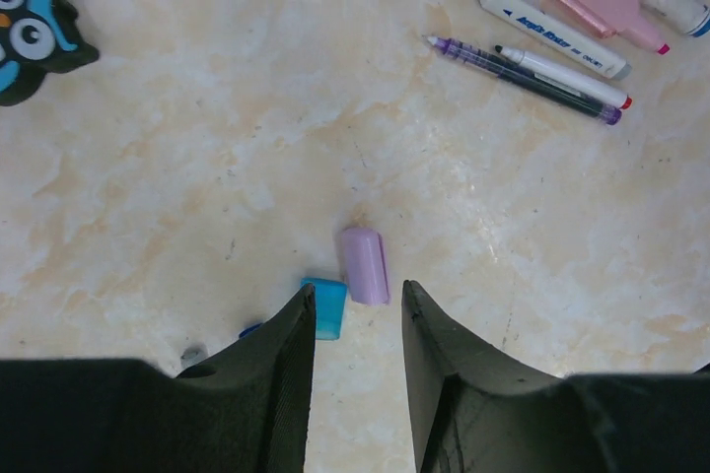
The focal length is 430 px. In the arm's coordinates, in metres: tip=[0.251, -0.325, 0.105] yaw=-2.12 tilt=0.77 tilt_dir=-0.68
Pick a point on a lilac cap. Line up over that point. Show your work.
Lilac cap: pixel (364, 264)
Spot straight below the gripper: (341, 256)
Error right in the image ≈ 0.011 m
Error up in the image ≈ -0.003 m
Image right, in the arm's axes = (cos(yaw), sin(yaw)) = (cos(-2.12), sin(-2.12)) = (-0.522, -0.853)
Image up, in the arm's axes = (-sin(yaw), cos(yaw)) = (0.853, -0.522)
Move = error right · image right + error up · image up = 0.011 · (-0.522, -0.853) + (-0.003) · (0.853, -0.522) = (-0.008, -0.008) m
Target = tip + move = (0.251, -0.325) + (-0.008, -0.008) = (0.243, -0.333) m
Length of the move = √((-0.008)² + (-0.008)²) = 0.011 m
Lined up to begin with (within 0.02 m)? 0.011 < 0.02, so yes
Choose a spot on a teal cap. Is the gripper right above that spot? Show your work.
Teal cap: pixel (325, 305)
Spot straight below the gripper: (341, 256)
Error right in the image ≈ -0.009 m
Error up in the image ≈ -0.026 m
Image right, in the arm's axes = (cos(yaw), sin(yaw)) = (cos(-2.12), sin(-2.12)) = (-0.522, -0.853)
Image up, in the arm's axes = (-sin(yaw), cos(yaw)) = (0.853, -0.522)
Move = error right · image right + error up · image up = -0.009 · (-0.522, -0.853) + (-0.026) · (0.853, -0.522) = (-0.017, 0.021) m
Target = tip + move = (0.251, -0.325) + (-0.017, 0.021) = (0.234, -0.304) m
Length of the move = √((-0.017)² + 0.021²) = 0.027 m
Lined up (within 0.02 m)? 0.027 ≥ 0.02, so no
